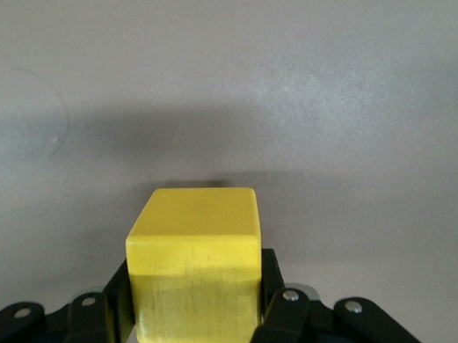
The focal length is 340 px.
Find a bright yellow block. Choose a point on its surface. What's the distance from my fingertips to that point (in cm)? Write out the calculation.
Where the fingertips would meet: at (201, 266), depth ≈ 16.4 cm
Bright yellow block: at (192, 242), depth ≈ 11.9 cm
Forward = object depth - fingertip depth = 11.9 - 16.4 = -4.5 cm
Right of the fingertips ≈ 0.0 cm
Down from the fingertips ≈ -2.5 cm
Total distance = sqrt(forward^2 + right^2 + down^2) = sqrt((-4.5)^2 + 0.0^2 + (-2.5)^2) = 5.1 cm
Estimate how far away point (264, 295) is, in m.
0.128
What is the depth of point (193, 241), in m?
0.119
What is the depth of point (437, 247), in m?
0.191
